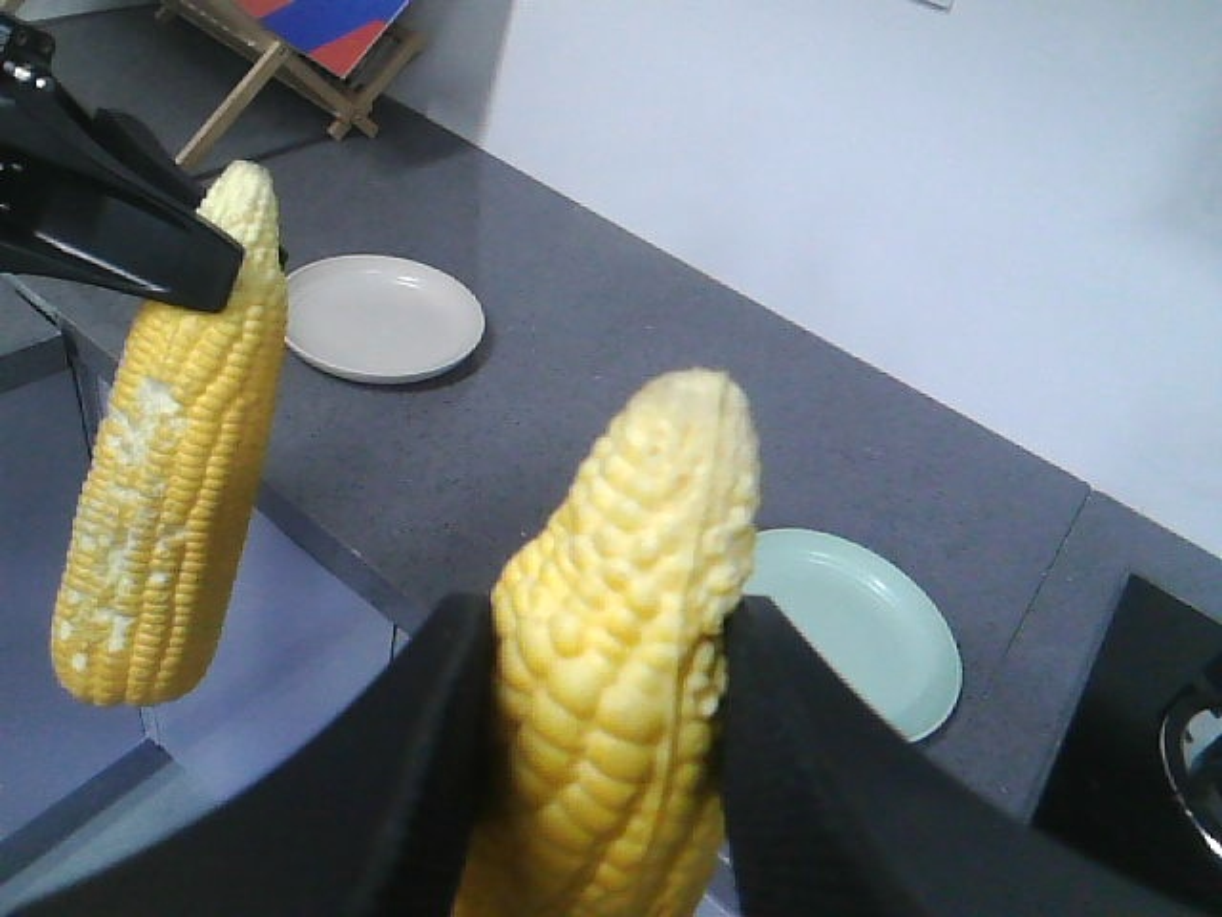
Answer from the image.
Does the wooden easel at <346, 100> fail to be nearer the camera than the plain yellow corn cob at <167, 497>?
yes
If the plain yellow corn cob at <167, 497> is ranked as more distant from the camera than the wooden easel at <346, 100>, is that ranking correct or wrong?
wrong
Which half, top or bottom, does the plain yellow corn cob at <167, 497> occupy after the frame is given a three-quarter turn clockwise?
bottom
